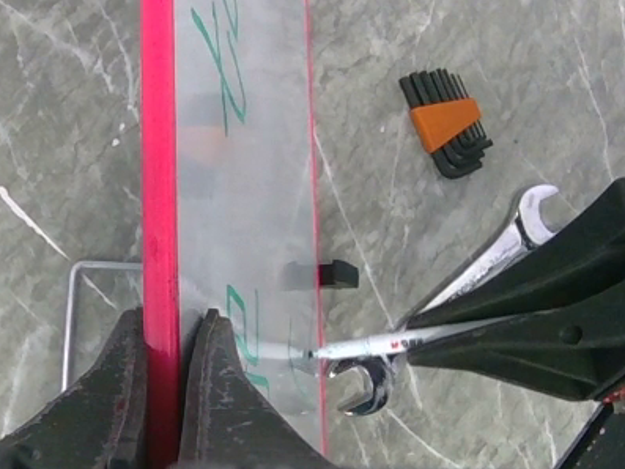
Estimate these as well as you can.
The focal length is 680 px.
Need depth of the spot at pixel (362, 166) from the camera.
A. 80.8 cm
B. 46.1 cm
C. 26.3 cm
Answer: B. 46.1 cm
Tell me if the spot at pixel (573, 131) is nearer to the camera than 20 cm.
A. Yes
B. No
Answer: B. No
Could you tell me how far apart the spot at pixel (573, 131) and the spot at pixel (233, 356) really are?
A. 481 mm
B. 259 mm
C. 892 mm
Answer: A. 481 mm
